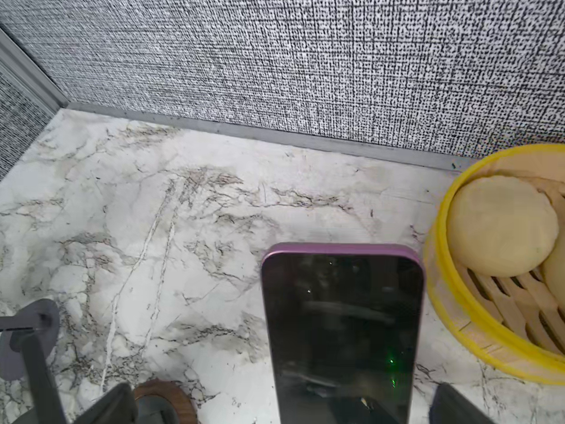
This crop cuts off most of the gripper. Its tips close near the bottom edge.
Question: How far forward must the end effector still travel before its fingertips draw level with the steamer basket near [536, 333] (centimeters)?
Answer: 10

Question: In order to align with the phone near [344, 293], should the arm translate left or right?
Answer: right

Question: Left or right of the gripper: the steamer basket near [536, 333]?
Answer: right

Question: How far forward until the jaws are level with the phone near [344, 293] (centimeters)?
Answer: 4

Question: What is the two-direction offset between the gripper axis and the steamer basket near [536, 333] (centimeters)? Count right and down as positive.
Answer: (18, 7)

